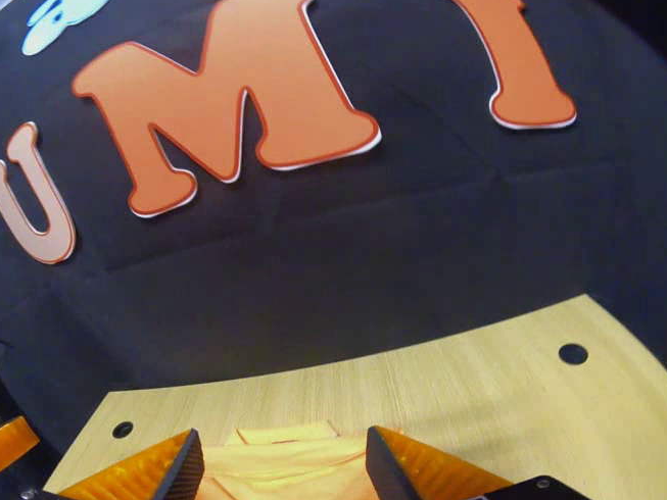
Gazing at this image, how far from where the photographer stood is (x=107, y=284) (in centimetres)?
45.5

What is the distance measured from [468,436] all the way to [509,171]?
1.256ft

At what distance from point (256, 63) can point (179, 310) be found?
0.43m

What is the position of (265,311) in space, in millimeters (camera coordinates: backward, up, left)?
(-482, -106, 103)

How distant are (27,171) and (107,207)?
0.20m

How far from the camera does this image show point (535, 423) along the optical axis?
29.9 cm

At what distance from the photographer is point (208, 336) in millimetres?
503

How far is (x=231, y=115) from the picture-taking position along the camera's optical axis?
348 mm

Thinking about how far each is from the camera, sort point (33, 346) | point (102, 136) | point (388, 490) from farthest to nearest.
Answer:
point (33, 346)
point (102, 136)
point (388, 490)

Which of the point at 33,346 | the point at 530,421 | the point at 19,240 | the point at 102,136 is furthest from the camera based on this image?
the point at 33,346

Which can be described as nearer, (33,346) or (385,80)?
(385,80)

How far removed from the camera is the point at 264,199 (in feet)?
1.32

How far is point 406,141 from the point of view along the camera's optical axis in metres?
0.37

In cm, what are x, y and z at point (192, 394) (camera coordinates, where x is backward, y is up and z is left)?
(-51.9, -30.4, 25.8)

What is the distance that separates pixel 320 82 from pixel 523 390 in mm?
506

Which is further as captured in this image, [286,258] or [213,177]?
[286,258]

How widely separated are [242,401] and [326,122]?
490 mm

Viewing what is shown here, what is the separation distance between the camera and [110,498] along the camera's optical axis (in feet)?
0.18

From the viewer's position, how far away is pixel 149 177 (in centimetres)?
37.5

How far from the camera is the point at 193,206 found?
400mm

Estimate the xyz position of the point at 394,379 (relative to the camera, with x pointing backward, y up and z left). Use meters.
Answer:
(-0.464, -0.218, -0.101)

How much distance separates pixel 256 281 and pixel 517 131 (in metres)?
0.44
